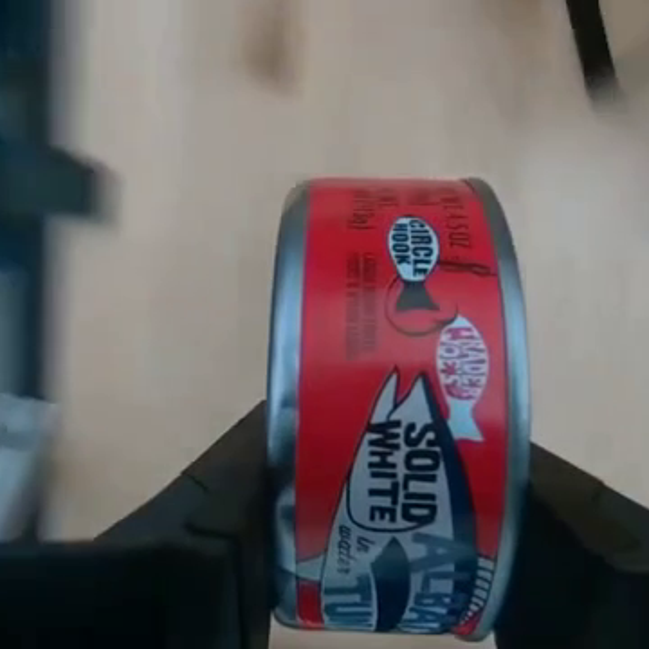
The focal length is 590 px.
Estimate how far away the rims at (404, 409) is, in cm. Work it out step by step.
Real span ≈ 3.3 cm
Edge pixels: (267, 409), (529, 409)
Span in the image = 529 - 267 = 262 px
Depth = focal length * real span / span in the image = 590 * 3.3 / 262 = 7.4 cm
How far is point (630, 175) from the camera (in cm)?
22.0
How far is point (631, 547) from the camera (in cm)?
5.9
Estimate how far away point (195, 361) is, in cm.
24.5
